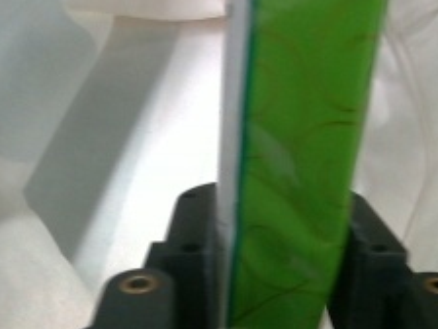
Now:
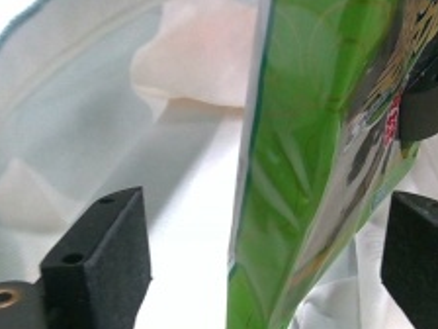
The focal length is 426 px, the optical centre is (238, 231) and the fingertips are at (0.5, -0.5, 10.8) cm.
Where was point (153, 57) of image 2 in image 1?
out of view
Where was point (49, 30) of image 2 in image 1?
out of view
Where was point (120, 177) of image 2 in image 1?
[72, 122]
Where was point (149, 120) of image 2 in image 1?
[93, 49]
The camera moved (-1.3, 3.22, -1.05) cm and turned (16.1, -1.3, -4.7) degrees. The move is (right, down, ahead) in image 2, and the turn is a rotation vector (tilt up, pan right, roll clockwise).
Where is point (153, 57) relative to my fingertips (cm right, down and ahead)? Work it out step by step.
Match in image 1: out of view, so can't triangulate
Estimated depth ≈ 25.1 cm
Right of the camera = (x − centre x) × depth ÷ focal length = (153 − 238) × 25.1 ÷ 426 = -5.0 cm
Down from the camera = (y − centre y) × depth ÷ focal length = (57 − 231) × 25.1 ÷ 426 = -10.3 cm
From the fingertips = (right, down, depth) − fingertips = (-5.0, -10.3, 25.1) − (0.5, -0.5, 10.8) = (-5.5, -9.8, 14.3) cm
Between the fingers? no
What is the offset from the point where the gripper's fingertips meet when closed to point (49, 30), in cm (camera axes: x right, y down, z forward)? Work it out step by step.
Match in image 1: out of view, so can't triangulate
Estimated depth ≈ 13.7 cm
Right of the camera = (x − centre x) × depth ÷ focal length = (49 − 238) × 13.7 ÷ 426 = -6.1 cm
Down from the camera = (y − centre y) × depth ÷ focal length = (30 − 231) × 13.7 ÷ 426 = -6.5 cm
From the fingertips = (right, down, depth) − fingertips = (-6.1, -6.5, 13.7) − (0.5, -0.5, 10.8) = (-6.6, -6.0, 2.9) cm
Between the fingers? no
